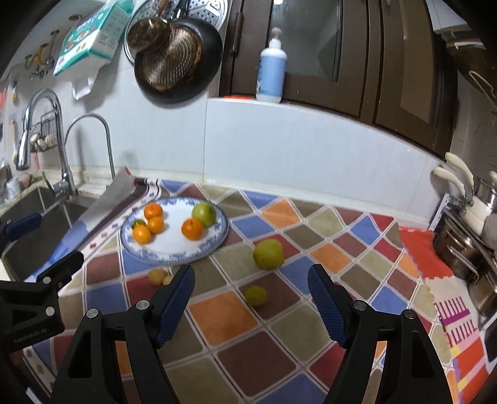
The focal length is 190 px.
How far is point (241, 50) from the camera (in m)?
0.345
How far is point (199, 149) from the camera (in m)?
0.428
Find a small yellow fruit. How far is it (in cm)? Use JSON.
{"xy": [157, 277], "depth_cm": 23.4}
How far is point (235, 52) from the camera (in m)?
0.349
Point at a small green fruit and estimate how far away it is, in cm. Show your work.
Location: (255, 296)
Endpoints: (245, 300), (266, 291)
Apparent size = √((266 − 245)² + (300 − 291)²) = 23 px
Physical size ≈ 2.9 cm
Depth = focal length × physical size / apparent size = 190 × 2.9 / 23 = 24.0 cm
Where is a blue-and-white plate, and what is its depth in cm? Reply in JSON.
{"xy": [217, 236], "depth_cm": 33.9}
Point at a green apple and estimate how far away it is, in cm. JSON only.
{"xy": [204, 213], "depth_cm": 35.2}
